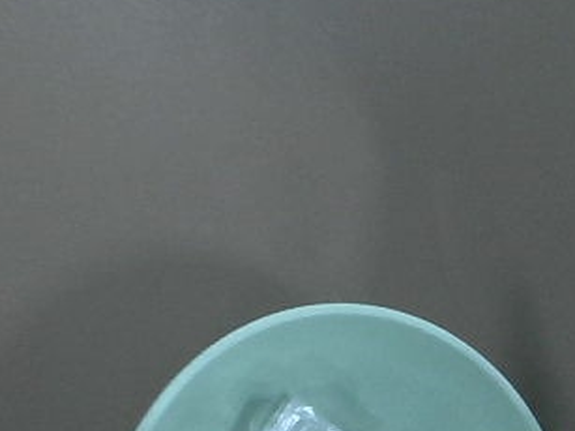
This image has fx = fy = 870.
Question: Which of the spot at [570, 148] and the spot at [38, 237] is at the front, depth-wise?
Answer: Going with the spot at [38, 237].

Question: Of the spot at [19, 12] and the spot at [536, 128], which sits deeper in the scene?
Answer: I'd go with the spot at [536, 128].

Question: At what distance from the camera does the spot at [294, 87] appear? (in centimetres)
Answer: Maybe 31.0 centimeters.

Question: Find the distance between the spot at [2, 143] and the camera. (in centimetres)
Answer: 26.9 centimeters.

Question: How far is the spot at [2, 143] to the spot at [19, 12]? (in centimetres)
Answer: Roughly 4.5 centimeters in a straight line.

